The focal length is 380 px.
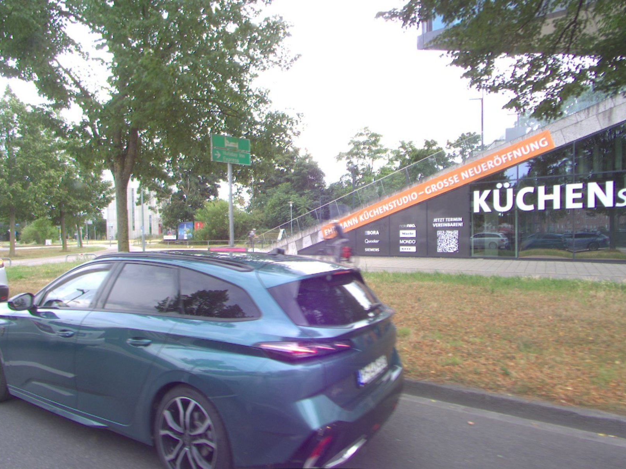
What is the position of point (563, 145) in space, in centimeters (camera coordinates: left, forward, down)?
(-1008, 1546, -347)

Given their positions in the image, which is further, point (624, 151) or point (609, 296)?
point (624, 151)

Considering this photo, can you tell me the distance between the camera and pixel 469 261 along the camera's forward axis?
1696 cm

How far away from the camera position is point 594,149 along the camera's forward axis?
79.2ft

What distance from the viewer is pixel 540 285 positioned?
9.26 meters

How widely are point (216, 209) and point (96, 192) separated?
58.9 ft

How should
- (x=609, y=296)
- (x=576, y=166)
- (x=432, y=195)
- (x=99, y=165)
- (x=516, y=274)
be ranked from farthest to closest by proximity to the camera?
(x=576, y=166), (x=432, y=195), (x=516, y=274), (x=99, y=165), (x=609, y=296)

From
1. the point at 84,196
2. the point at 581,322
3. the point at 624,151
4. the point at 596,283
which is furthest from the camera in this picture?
the point at 84,196

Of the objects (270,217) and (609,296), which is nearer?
(609,296)

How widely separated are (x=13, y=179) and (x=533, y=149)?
33960mm

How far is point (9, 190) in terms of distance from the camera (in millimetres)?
26423

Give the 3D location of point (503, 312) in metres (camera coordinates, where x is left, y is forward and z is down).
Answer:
(-3.33, 6.64, 1.31)

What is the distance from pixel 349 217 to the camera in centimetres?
2131

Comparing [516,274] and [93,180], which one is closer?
[516,274]

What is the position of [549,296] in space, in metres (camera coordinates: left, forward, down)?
(-5.08, 8.20, 1.29)

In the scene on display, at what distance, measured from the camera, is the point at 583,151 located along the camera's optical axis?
24.3 meters

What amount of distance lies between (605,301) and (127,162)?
10.6 m

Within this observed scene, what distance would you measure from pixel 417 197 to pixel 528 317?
1312cm

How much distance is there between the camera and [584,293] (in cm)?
842

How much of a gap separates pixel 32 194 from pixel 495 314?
30.8m

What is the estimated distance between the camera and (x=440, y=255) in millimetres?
18373

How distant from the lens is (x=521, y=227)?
53.9 feet

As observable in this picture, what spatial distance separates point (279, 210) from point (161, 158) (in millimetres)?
42174
